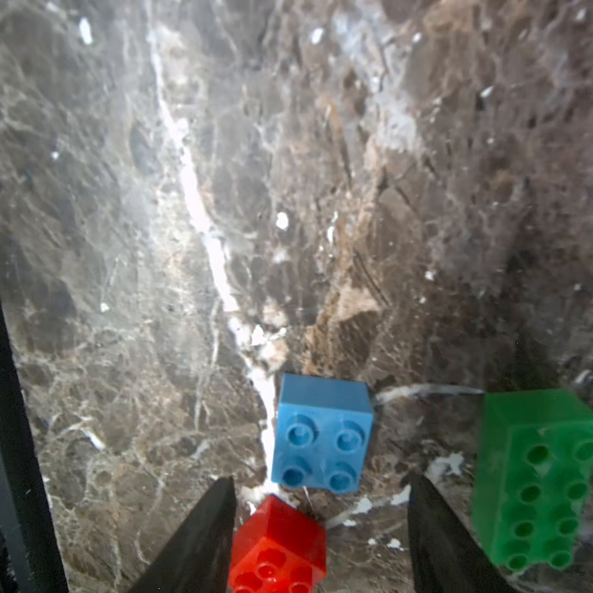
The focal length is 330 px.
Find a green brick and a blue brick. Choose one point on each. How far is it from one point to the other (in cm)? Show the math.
Green brick: at (542, 431), depth: about 11.2 cm
Blue brick: at (324, 410), depth: about 11.1 cm
Offset across the image: about 7.3 cm
Depth offset = 11.2 - 11.1 = 0.1 cm
Straight-line distance = sqrt(offset across the image^2 + depth offset^2) = sqrt(7.3^2 + 0.1^2) = 7.3 cm
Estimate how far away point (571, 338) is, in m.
0.123
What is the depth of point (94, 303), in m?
0.119
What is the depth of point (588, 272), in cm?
11.5
